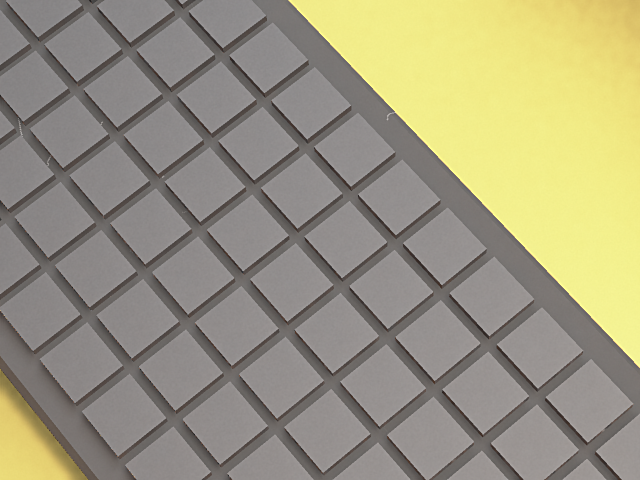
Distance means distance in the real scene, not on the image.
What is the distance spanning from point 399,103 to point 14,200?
0.373ft

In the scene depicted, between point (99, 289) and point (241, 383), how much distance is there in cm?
4.7

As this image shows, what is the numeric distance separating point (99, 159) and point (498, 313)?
119 millimetres

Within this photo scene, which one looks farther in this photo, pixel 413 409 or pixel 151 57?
pixel 151 57

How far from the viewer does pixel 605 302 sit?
0.48 metres

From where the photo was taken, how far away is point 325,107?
0.49 metres

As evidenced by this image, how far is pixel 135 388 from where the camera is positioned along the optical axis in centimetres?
46.4

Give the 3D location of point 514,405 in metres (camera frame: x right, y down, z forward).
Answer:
(0.051, 0.043, 0.456)

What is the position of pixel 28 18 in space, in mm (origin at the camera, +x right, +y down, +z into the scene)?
(-84, -64, 507)

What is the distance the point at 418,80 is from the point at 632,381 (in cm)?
11.2

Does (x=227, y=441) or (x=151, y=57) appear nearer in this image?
(x=227, y=441)

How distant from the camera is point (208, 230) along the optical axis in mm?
479

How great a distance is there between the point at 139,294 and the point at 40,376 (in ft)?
0.11

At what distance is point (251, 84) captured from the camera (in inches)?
19.63

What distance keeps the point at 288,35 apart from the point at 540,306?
0.11m

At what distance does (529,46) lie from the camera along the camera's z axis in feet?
1.69

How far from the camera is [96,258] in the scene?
47.8 centimetres

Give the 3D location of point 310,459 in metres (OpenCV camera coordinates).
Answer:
(-0.002, 0.057, 0.456)

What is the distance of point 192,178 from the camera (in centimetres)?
48.5

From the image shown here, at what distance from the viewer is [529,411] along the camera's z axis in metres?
0.46
